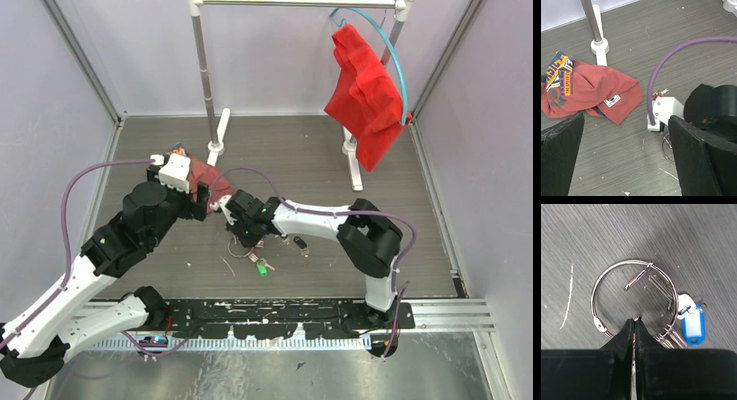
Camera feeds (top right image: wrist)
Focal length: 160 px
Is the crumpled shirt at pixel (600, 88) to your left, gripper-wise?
yes
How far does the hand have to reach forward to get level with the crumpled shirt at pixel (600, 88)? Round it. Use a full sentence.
The forward distance from the fingertips along the gripper's pointing direction to the crumpled shirt at pixel (600, 88) is 7 inches.
